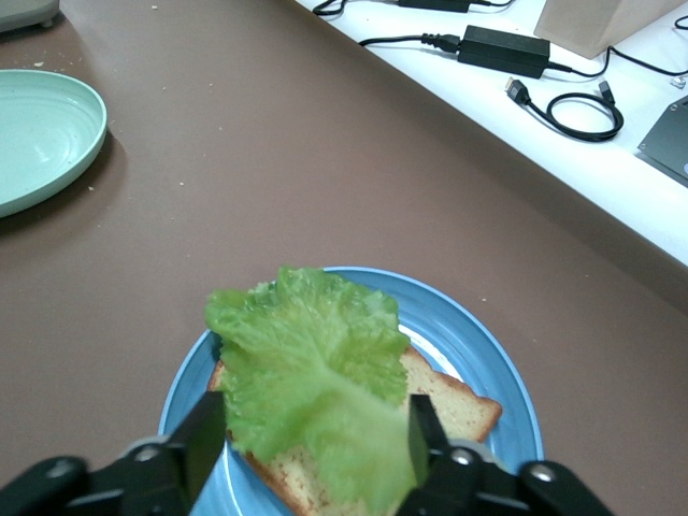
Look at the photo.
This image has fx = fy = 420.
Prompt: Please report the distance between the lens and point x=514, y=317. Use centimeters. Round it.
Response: I'd estimate 29 centimeters.

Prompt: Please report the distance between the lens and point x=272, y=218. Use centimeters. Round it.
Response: I'd estimate 33 centimeters.

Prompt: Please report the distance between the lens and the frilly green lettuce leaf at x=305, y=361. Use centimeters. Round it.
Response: I'd estimate 21 centimeters.

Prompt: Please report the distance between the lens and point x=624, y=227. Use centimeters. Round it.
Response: I'd estimate 36 centimeters.

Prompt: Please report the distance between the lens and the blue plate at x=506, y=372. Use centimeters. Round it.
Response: I'd estimate 24 centimeters.

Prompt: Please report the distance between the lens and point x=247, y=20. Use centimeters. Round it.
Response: I'd estimate 55 centimeters.

